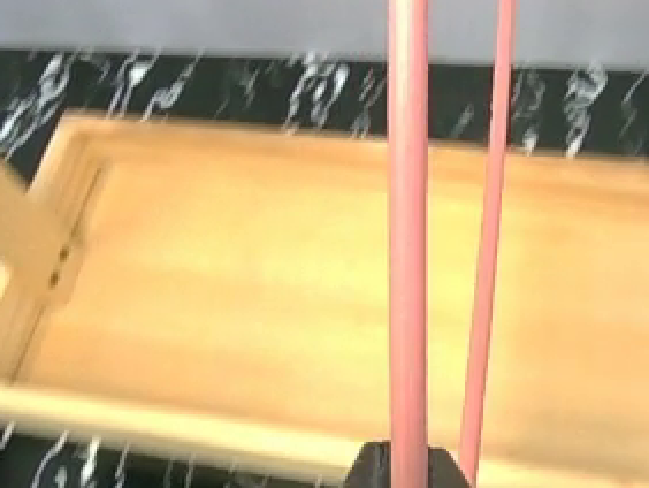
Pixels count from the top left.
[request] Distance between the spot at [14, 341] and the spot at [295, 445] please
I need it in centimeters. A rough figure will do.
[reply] approx. 24 cm
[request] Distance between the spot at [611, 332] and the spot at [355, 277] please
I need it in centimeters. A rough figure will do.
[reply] approx. 18 cm
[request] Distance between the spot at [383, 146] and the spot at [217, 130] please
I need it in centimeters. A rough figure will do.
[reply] approx. 13 cm
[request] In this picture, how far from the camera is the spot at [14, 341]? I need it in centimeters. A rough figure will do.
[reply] approx. 66 cm
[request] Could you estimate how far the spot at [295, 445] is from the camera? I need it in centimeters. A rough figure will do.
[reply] approx. 55 cm
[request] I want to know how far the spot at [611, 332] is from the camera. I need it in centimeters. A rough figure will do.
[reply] approx. 59 cm
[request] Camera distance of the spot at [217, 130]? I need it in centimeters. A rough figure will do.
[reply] approx. 70 cm
